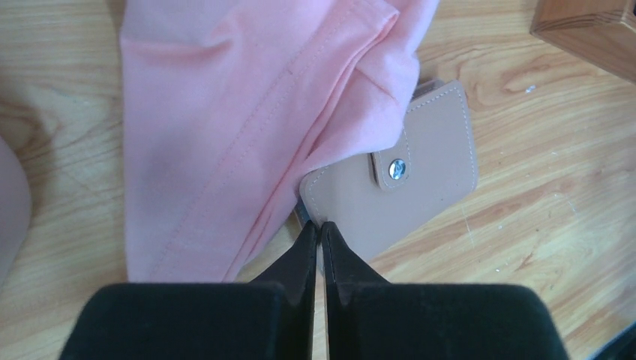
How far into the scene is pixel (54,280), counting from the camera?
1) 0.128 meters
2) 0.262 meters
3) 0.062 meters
1) 0.128 meters

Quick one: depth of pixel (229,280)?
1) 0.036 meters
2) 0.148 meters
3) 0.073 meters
2) 0.148 meters

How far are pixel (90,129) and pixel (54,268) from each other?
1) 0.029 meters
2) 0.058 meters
2) 0.058 meters

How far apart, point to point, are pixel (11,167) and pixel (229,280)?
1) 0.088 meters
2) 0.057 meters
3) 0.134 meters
1) 0.088 meters

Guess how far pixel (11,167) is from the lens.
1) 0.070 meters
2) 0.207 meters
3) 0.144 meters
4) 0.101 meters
4) 0.101 meters

